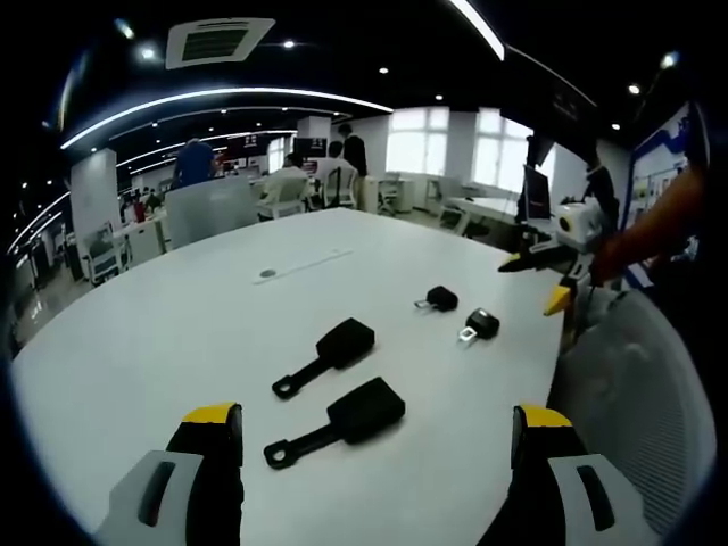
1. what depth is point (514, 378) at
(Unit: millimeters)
roughly 285mm
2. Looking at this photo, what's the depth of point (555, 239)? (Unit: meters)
roughly 0.313m
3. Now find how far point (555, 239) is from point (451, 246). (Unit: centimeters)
roughly 44.8cm
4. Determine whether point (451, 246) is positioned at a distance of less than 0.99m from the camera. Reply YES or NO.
YES
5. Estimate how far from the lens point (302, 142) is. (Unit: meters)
roughly 3.172m
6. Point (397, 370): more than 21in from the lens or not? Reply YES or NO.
NO
